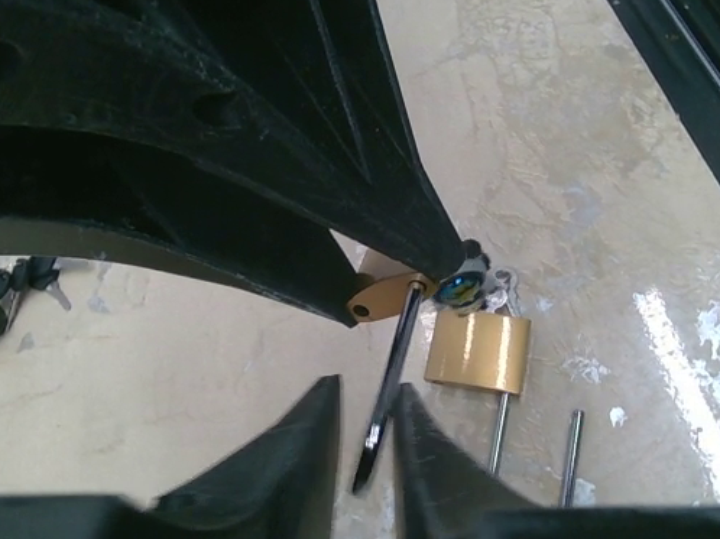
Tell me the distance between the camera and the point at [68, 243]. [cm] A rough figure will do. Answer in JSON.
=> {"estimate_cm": 12}
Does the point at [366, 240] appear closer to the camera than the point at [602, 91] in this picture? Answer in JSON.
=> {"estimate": true}
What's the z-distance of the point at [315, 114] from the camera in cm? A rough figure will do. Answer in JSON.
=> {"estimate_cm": 12}
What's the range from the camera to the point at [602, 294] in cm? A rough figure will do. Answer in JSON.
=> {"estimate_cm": 33}
